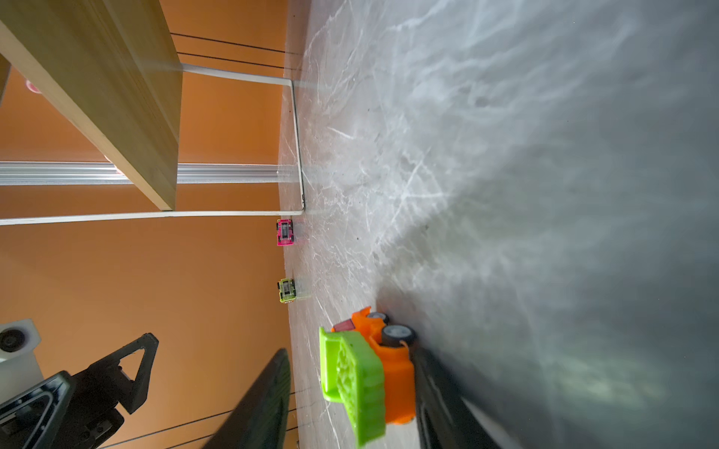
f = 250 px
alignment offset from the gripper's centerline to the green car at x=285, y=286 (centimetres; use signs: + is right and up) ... -12.2, -24.8
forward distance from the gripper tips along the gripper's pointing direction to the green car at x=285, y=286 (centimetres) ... 32.4
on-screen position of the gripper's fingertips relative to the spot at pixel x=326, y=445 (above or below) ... above
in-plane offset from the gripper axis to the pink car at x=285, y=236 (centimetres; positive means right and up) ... -11.7, -15.7
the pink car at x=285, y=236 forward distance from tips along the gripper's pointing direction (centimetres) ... 34.9
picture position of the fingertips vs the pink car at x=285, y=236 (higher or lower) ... lower
